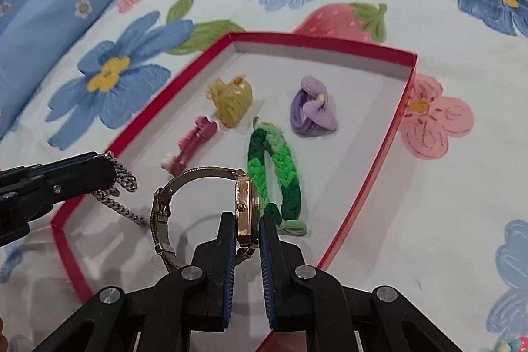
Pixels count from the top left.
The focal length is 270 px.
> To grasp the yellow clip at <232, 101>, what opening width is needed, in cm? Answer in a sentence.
The width of the yellow clip at <232, 101> is 4 centimetres.
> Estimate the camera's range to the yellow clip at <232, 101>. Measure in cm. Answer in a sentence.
From the lens, the yellow clip at <232, 101> is about 22 centimetres away.
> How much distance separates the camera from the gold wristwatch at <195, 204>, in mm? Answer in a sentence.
Measured from the camera, the gold wristwatch at <195, 204> is 193 millimetres away.
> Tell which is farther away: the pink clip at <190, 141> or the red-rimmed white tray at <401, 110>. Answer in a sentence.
In this photo, of the pink clip at <190, 141> and the red-rimmed white tray at <401, 110>, the more distant one is the pink clip.
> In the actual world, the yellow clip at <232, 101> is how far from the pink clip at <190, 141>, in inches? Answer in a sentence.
Going straight from the yellow clip at <232, 101> to the pink clip at <190, 141> covers 2 inches.
